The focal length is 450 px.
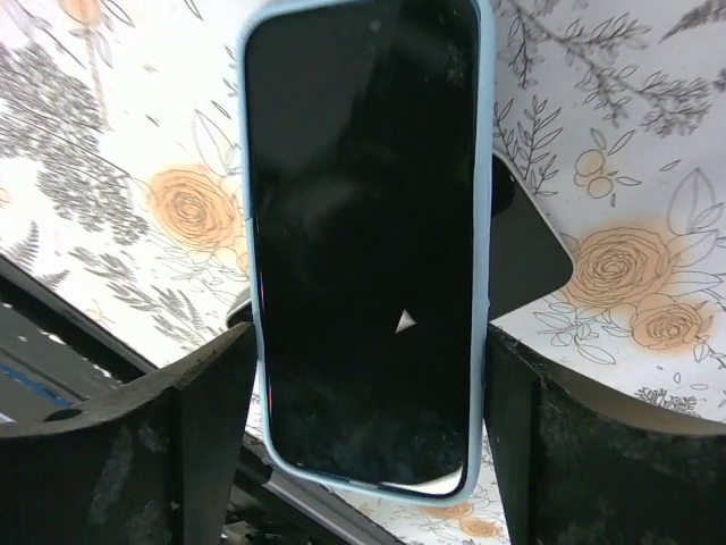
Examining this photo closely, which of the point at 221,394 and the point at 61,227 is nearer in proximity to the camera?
the point at 221,394

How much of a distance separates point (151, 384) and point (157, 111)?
0.112 m

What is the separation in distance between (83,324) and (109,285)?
4.5 cm

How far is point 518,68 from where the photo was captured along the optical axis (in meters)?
0.135

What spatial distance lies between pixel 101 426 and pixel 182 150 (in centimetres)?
12.9

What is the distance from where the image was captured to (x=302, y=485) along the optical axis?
0.332m

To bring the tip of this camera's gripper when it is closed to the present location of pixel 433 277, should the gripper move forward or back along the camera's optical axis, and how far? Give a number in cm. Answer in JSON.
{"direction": "back", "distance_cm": 2.1}

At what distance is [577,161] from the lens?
0.491 feet

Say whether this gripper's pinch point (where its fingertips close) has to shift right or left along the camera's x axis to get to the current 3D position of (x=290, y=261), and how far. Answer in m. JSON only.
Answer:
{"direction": "left", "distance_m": 0.022}

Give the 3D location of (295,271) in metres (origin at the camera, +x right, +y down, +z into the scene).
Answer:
(-0.023, -0.002, 0.140)

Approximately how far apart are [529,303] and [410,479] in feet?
0.286

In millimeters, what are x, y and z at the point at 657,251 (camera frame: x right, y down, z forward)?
(109, -10, 166)

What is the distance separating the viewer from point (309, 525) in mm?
353

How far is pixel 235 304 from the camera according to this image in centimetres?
21.5

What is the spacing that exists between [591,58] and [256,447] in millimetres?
299

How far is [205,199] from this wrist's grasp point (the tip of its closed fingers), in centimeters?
8.9

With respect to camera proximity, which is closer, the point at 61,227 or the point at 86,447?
the point at 86,447

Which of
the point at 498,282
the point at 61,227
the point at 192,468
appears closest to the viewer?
the point at 192,468

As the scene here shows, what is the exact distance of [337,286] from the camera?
13.7 cm

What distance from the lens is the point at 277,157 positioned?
0.439 feet

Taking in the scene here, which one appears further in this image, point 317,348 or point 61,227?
point 61,227

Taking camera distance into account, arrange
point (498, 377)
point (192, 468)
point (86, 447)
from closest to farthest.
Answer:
point (86, 447) → point (192, 468) → point (498, 377)

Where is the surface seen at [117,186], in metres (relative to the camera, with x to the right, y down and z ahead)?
(-0.105, -0.038, 0.184)

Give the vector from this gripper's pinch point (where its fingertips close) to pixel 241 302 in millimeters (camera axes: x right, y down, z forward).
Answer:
(-58, -7, 61)

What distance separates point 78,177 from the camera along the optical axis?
0.605ft

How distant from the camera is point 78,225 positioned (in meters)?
0.201
